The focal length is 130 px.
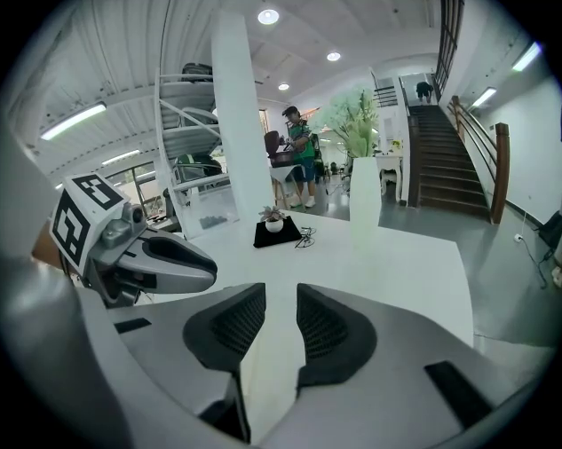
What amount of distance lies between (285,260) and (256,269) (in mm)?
71

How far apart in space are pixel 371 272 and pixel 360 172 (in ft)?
0.680

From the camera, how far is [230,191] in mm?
1148

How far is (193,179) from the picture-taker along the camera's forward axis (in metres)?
0.902

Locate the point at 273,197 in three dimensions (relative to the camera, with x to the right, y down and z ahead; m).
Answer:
(-0.063, -0.213, 1.042)

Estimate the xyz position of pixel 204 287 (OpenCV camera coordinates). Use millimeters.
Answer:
(-87, 73, 135)

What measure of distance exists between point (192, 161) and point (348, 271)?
1164 millimetres

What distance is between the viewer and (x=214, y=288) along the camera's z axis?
0.253m

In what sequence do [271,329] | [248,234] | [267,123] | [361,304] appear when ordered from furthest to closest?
[267,123] → [248,234] → [271,329] → [361,304]

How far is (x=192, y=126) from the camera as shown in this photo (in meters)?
0.764

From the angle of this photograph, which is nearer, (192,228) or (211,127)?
(211,127)

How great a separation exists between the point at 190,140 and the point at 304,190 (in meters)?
1.852

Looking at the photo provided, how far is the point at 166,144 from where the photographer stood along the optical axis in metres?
0.851

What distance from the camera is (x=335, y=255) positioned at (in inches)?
11.78

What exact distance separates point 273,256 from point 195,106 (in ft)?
5.630

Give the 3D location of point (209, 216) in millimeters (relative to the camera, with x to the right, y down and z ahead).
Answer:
(-647, -65, 1127)

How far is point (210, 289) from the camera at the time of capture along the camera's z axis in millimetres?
252

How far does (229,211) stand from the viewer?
1206mm

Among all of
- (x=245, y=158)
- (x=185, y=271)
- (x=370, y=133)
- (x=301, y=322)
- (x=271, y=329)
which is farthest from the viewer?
(x=245, y=158)

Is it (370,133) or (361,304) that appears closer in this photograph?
(361,304)

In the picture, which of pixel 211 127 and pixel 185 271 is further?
pixel 211 127

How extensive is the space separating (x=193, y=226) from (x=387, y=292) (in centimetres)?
127.8

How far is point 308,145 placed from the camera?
1781 mm
